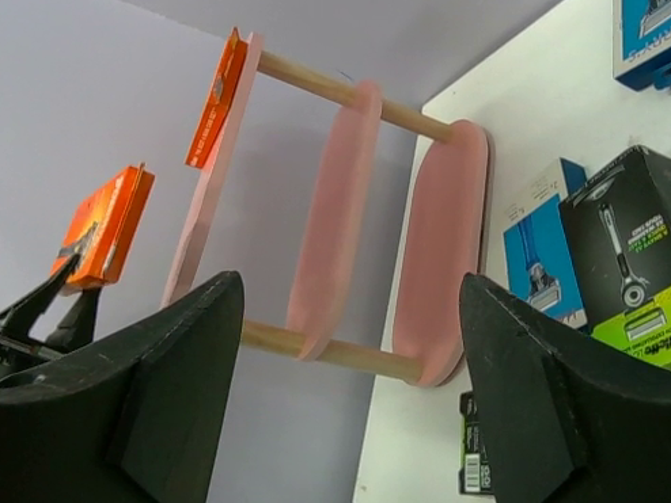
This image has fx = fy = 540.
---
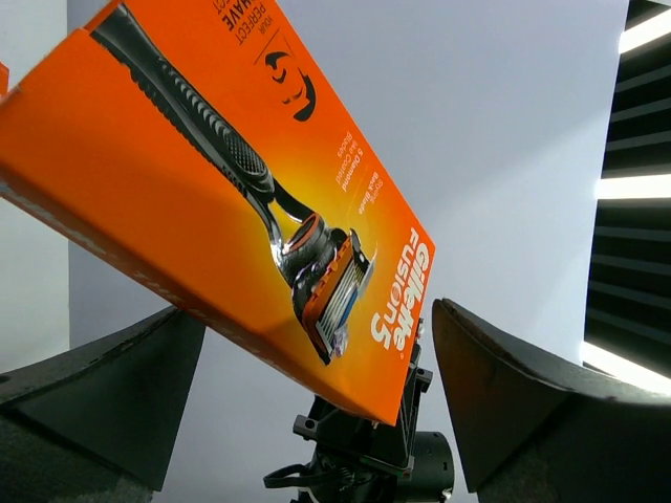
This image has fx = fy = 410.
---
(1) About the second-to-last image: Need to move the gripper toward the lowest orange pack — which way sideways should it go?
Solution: Left
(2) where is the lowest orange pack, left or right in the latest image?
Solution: Left
